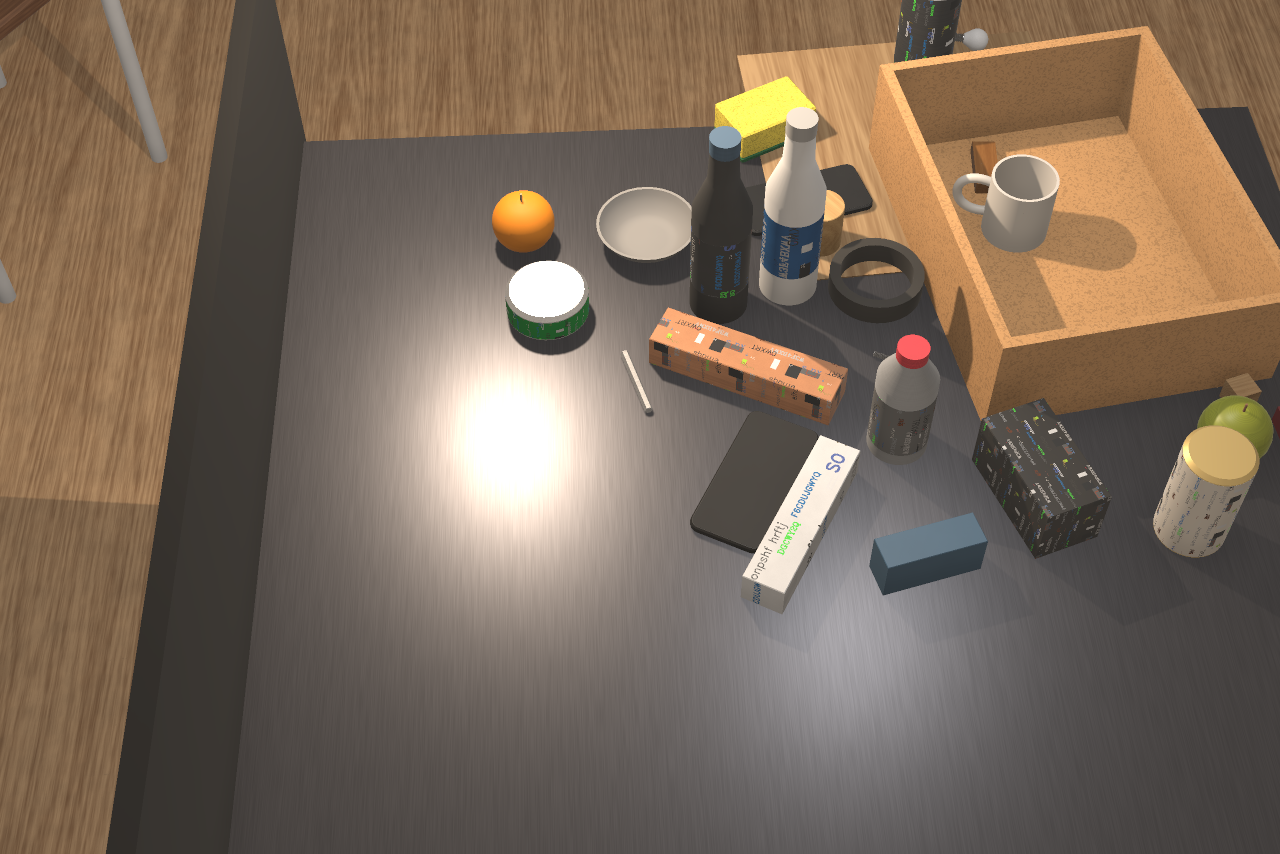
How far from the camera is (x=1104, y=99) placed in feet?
6.28

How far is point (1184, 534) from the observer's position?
5.122ft

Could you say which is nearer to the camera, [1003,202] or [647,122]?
[1003,202]

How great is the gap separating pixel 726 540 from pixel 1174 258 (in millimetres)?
598

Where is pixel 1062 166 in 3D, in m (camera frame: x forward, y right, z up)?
(1.892, 0.465, 0.287)

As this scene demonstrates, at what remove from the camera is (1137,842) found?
1.42 meters

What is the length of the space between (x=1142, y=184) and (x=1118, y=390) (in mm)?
314

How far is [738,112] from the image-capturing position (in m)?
1.89

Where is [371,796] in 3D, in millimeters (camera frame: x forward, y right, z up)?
(1450, -226, -311)

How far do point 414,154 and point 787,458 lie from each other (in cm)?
58.2

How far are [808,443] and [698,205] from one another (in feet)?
0.83

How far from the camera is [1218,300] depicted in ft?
5.81

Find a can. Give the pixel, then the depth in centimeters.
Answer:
[547,300], 173.9 centimeters

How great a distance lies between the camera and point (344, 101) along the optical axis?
3101 mm

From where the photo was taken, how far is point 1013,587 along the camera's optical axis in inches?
61.79

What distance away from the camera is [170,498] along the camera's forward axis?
4.350 feet

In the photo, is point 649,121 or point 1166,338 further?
point 649,121

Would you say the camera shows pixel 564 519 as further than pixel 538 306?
No
